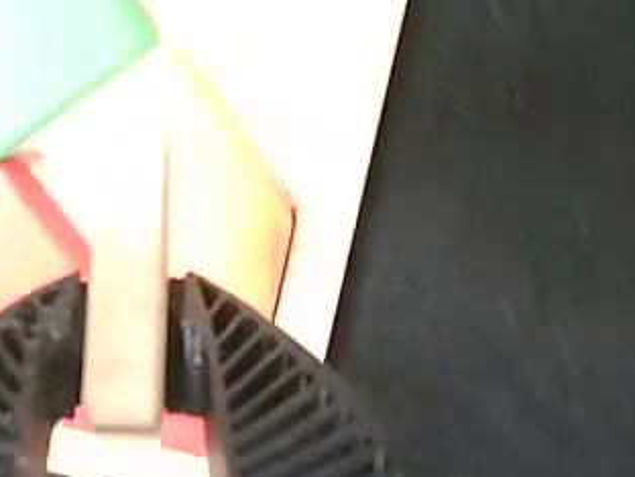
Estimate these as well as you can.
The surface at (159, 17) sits 153 mm from the camera.
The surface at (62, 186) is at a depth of 162 mm.
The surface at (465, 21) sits 155 mm from the camera.
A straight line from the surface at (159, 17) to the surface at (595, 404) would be 107 mm long.
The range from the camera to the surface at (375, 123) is 159 mm.
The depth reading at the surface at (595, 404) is 183 mm.
